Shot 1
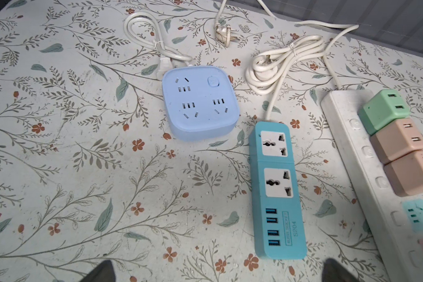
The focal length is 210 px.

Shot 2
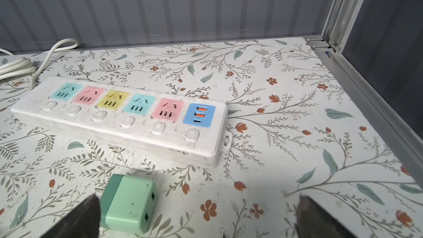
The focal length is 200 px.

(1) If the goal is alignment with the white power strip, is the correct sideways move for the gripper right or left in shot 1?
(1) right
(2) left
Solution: 1
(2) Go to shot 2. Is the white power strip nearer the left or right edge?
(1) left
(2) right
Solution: 1
